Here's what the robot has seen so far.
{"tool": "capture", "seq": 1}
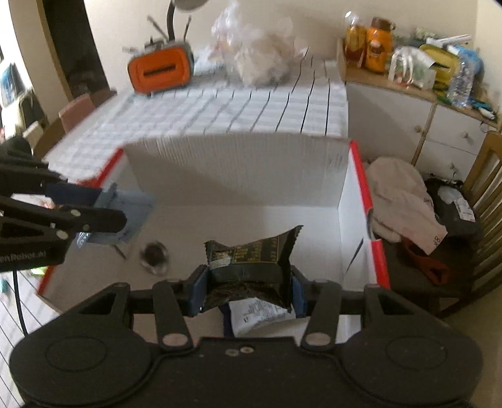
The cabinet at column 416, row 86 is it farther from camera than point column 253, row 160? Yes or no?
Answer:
yes
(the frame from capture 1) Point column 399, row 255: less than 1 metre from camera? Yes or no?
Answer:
yes
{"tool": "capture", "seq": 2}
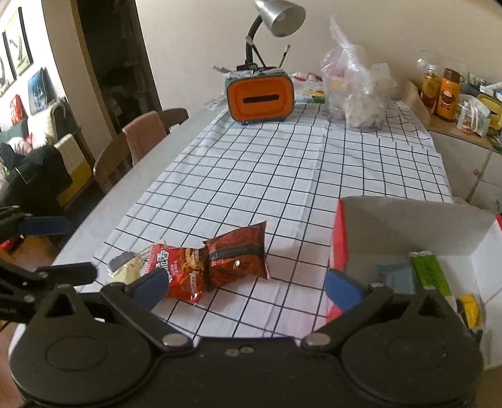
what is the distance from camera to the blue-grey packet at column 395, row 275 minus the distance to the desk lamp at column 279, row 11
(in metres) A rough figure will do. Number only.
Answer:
-0.27
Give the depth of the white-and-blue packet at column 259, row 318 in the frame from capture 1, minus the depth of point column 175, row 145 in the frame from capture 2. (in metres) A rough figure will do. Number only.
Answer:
-0.45
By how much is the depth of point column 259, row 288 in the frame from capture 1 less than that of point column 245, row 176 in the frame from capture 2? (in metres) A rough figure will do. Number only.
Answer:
0.39
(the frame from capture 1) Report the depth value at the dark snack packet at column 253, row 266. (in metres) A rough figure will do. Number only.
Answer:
0.12
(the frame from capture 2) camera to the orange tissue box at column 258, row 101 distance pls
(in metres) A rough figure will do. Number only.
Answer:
0.64
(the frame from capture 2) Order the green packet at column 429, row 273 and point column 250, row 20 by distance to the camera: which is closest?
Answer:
green packet at column 429, row 273
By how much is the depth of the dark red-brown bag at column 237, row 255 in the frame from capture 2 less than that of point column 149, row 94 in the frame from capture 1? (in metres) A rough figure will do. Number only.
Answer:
0.35
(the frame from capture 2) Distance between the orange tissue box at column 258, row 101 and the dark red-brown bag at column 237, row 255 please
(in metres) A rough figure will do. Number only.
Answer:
0.49
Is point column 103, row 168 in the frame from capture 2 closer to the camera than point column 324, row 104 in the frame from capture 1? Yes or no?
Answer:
no
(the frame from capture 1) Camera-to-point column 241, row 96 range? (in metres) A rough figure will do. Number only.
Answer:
0.56
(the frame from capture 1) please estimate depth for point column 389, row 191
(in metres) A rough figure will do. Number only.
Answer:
0.63
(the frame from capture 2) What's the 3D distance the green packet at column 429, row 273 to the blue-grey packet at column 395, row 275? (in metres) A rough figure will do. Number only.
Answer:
0.06
